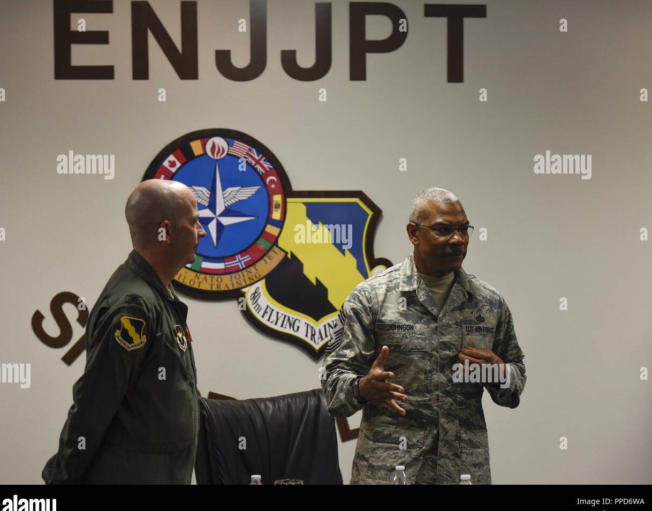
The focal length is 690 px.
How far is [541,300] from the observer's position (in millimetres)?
3741

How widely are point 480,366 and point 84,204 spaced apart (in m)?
2.35

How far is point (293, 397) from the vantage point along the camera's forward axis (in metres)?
2.80

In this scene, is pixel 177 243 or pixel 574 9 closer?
pixel 177 243

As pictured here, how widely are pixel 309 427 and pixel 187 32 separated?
2167mm

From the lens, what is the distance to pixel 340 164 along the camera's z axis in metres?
3.67

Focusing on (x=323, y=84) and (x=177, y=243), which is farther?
(x=323, y=84)

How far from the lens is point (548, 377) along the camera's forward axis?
12.2 feet

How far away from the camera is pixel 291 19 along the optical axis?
11.9 feet

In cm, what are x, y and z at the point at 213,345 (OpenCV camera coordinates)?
(-60, 48, 364)

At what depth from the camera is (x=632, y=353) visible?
3.76m

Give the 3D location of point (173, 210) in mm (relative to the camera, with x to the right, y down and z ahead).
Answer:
(-466, -138, 2097)

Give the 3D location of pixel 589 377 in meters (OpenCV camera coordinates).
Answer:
(1.44, 0.67, 3.75)

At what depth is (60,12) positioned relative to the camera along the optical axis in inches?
141

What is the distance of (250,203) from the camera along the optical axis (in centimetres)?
363

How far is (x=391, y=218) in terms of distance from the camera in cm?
368

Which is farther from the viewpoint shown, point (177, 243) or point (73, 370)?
point (73, 370)

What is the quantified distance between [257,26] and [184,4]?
0.40 meters

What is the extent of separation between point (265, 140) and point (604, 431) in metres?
2.42

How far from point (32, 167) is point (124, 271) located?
74.6 inches

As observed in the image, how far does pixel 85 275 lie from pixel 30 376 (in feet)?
1.99
